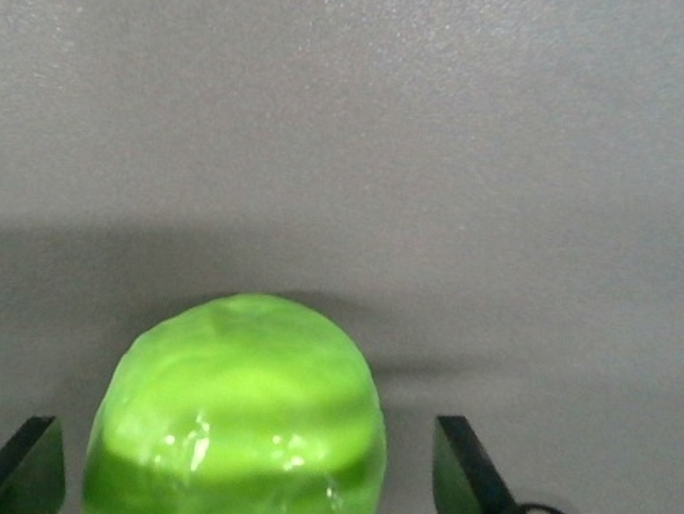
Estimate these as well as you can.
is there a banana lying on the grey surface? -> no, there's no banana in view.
Which is farther from the spot the photo was taken from, point (x=644, y=261) or the bumpy bright-green apple @ (x=235, y=449)? -> point (x=644, y=261)
How far does the camera sit from point (x=426, y=0)? -> 0.176 metres
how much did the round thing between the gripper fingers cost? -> i can't tell its price from a photo.
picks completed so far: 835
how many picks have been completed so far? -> 835 picks
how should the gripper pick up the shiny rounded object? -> close the fingers gently and evenly on both sides, since its smooth, glossy surface could slip.
Is point (x=624, y=23) set back farther from the camera than point (x=103, y=485)? -> yes
